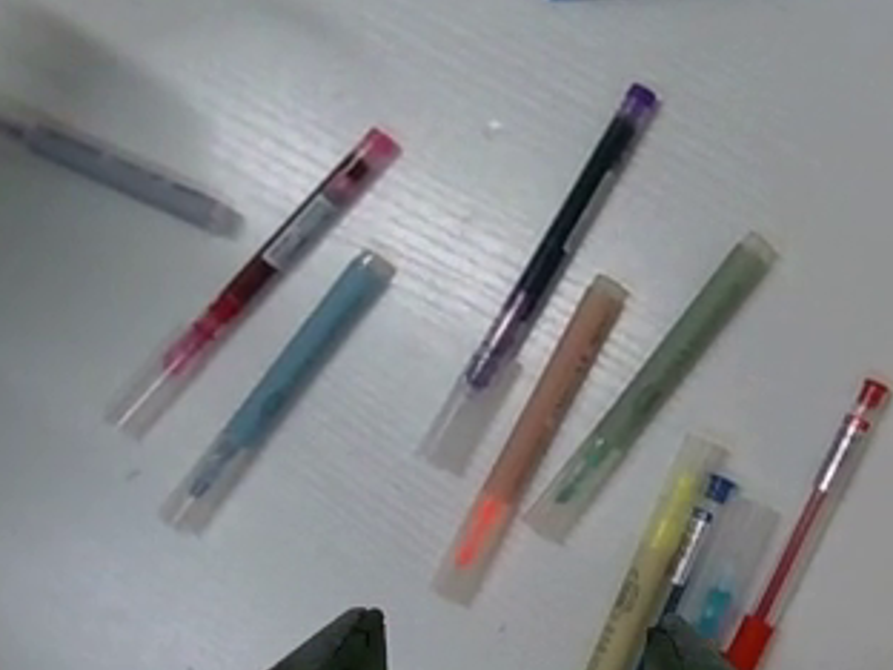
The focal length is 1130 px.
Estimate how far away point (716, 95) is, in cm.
36.3
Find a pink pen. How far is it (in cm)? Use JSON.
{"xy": [190, 350], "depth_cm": 39.4}
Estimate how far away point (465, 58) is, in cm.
37.7
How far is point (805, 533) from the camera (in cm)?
35.6
